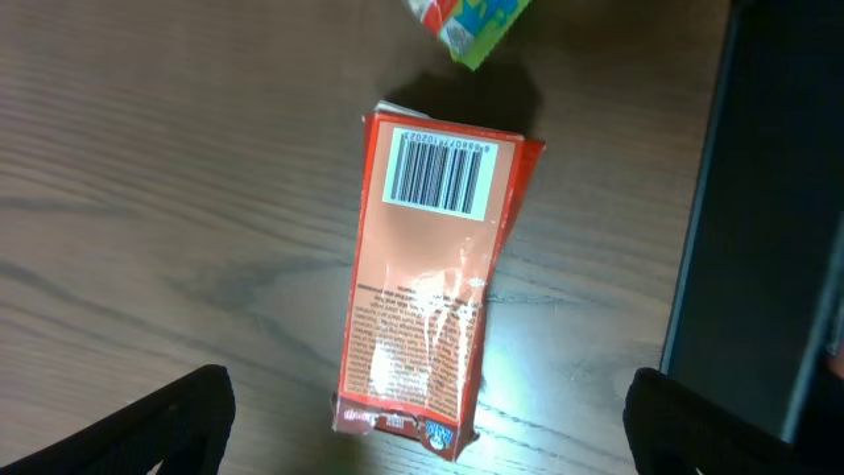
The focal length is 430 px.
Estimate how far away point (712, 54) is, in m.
0.178
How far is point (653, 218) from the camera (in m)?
0.196
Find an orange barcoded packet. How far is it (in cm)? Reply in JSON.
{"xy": [446, 170], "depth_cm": 16.0}
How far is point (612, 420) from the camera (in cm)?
22.0
